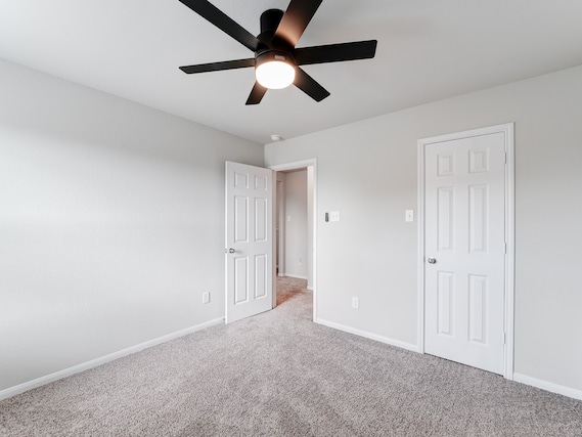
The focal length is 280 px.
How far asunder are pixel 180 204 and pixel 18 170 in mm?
1257

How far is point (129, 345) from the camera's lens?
2.62m

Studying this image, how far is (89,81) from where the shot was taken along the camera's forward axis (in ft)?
7.45

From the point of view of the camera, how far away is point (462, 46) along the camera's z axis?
5.78 ft

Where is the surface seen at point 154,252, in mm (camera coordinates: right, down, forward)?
(-1356, 336, 2798)

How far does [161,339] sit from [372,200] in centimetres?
261

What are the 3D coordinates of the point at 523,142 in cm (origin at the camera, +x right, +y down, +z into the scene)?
(182, -59, 215)

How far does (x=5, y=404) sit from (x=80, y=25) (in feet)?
8.20

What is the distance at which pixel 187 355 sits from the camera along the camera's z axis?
2592mm

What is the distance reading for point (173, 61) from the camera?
1978 mm

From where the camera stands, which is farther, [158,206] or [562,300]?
[158,206]

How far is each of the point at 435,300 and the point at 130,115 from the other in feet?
10.9

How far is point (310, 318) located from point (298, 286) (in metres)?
1.67

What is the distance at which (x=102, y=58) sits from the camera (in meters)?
1.96

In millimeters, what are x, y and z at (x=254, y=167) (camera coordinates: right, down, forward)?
(-476, -668, 3632)

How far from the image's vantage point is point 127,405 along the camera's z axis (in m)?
1.91

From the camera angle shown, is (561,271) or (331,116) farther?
(331,116)

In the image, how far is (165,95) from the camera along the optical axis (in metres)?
2.51

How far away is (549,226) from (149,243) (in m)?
3.39

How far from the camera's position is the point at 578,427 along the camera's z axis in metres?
1.68
